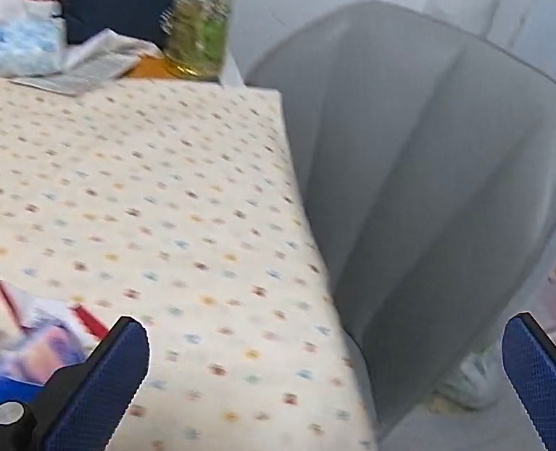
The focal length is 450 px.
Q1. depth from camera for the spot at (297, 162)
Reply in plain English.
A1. Seen from the camera, the spot at (297, 162) lies at a depth of 65.8 cm.

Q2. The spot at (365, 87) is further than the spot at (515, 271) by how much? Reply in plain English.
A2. Measured from the camera, the spot at (365, 87) sits behind the spot at (515, 271) by 18.2 cm.

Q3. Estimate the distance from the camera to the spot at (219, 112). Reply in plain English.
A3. The estimated depth of the spot at (219, 112) from the camera is 51.4 cm.

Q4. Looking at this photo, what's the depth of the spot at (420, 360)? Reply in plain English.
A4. The distance from the camera to the spot at (420, 360) comes out to 52.5 cm.

